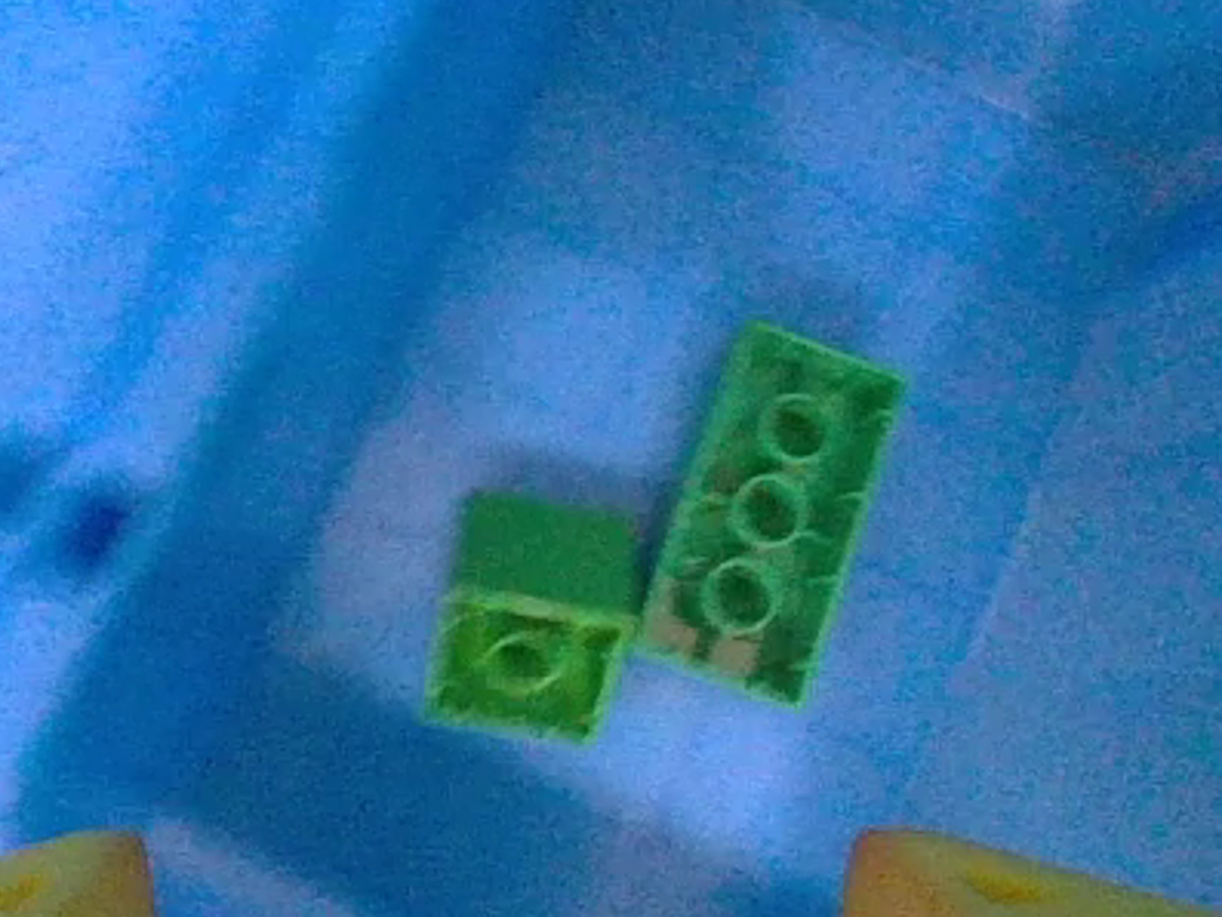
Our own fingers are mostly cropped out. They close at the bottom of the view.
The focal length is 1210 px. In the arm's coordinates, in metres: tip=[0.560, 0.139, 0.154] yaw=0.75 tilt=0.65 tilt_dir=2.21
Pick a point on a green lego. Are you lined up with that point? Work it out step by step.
Green lego: at (758, 552)
Going straight down, the gripper lands at: (439, 761)
Gap right in the picture ~ 0.057 m
Gap up in the picture ~ 0.037 m
Picture right, in the arm's axes = (cos(yaw), sin(yaw)) = (cos(0.75), sin(0.75)) = (0.732, 0.682)
Picture up, in the arm's axes = (-sin(yaw), cos(yaw)) = (-0.682, 0.732)
Move = gap right * picture right + gap up * picture up = 0.057 * (0.732, 0.682) + 0.037 * (-0.682, 0.732) = (0.016, 0.066) m
New position = tip + move = (0.560, 0.139) + (0.016, 0.066) = (0.576, 0.205) m
Distance to move = sqrt(0.016**2 + 0.066**2) = 0.068 m
Lined up (within 0.02 m)? 0.068 >= 0.02, so no
